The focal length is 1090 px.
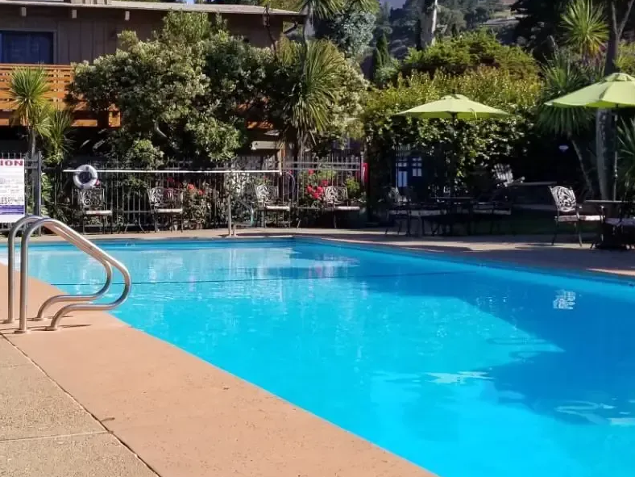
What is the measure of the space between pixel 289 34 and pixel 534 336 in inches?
817

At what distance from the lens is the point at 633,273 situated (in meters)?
11.2

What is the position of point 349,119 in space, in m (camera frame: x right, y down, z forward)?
(0.59, -2.27, 21.05)

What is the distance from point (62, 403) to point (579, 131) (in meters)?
16.0

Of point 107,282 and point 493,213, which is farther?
point 493,213

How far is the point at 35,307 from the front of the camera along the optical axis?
7.81m

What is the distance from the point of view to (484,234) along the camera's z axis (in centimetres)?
1810

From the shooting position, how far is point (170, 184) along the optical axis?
19151 mm

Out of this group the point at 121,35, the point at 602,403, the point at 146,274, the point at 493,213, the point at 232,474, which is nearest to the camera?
the point at 232,474

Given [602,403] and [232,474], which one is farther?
[602,403]

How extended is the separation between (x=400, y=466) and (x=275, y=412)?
2.92ft

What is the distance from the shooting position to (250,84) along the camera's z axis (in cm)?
2055

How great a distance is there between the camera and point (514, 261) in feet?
42.6

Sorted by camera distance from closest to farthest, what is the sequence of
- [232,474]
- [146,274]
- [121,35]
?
1. [232,474]
2. [146,274]
3. [121,35]

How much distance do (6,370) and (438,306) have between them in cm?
597

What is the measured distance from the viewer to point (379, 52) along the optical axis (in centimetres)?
4126

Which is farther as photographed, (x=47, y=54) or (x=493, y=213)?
(x=47, y=54)

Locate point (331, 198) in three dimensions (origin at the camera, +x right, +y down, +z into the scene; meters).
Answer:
(0.24, -0.72, 19.85)

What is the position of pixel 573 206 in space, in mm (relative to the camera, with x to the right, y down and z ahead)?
(3659, -472, 16288)

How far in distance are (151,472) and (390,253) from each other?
11.4 meters

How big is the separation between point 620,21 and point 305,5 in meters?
12.7

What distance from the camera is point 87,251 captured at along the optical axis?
6.72 meters

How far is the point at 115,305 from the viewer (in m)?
6.84
